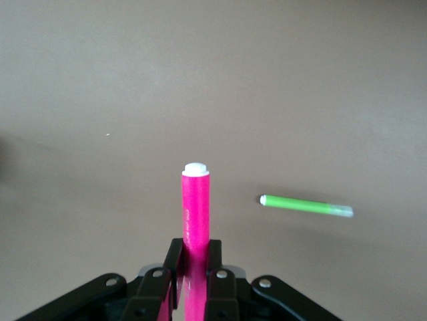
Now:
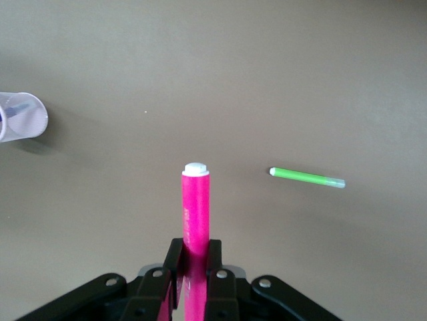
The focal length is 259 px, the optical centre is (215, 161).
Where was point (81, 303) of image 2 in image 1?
on the gripper
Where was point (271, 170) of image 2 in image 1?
[262, 198]
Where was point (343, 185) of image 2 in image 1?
[350, 213]
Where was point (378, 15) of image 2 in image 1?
[375, 10]
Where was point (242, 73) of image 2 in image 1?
[220, 84]
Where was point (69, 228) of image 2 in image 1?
[18, 279]
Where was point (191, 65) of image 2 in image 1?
[160, 78]
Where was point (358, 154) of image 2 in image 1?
[365, 175]
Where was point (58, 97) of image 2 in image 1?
[3, 120]
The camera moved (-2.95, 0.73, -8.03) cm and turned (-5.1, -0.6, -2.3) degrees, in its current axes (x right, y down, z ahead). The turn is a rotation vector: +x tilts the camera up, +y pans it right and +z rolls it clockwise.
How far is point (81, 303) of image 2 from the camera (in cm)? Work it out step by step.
In image 1: it moves with the camera, so can't triangulate
Depth by eye ≈ 9.7 cm
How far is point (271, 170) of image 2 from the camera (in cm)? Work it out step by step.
In image 1: (262, 198)
Lens distortion: small
Corrected for the turn = (262, 198) rotated by (5.1, 0.6, 2.3) degrees = (263, 177)
Parallax in x = 263 - 271 = -8 px, too small to triangulate
Depth by eye ≈ 46.1 cm
